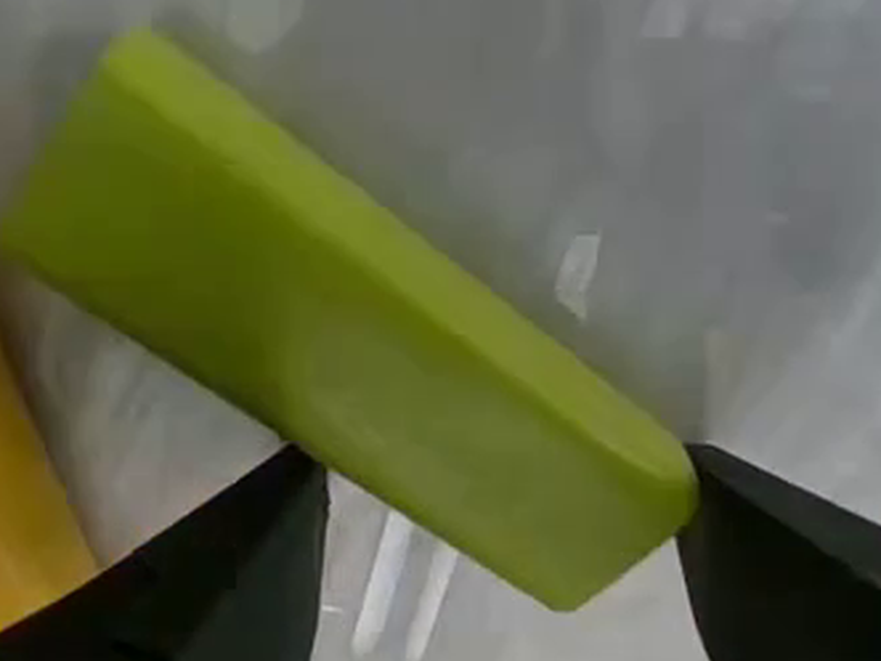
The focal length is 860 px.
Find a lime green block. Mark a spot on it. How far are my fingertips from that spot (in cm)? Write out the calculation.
Where the fingertips would meet: pixel (489, 492), depth ~ 10.9 cm
Lime green block: pixel (184, 216), depth ~ 8.5 cm
Forward = object depth - fingertip depth = 8.5 - 10.9 = -2.4 cm
Right of the fingertips ~ -3.2 cm
Down from the fingertips ~ -3.1 cm
Total distance = sqrt(forward**2 + right**2 + down**2) = sqrt((-2.4)**2 + (-3.2)**2 + (-3.1)**2) = 5.1 cm
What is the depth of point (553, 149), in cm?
9.8
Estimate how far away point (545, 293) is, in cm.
10.7
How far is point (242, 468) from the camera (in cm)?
11.9
